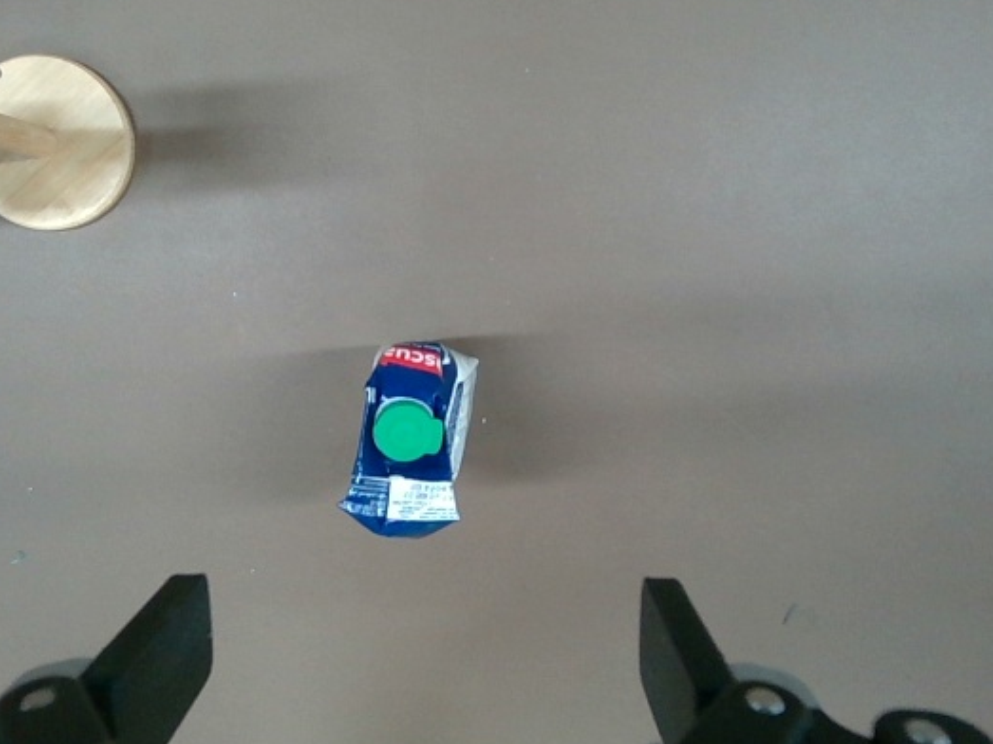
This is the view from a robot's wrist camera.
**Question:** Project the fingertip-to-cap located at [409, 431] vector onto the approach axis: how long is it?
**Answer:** 22.1 cm

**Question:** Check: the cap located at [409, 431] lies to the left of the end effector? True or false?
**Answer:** true

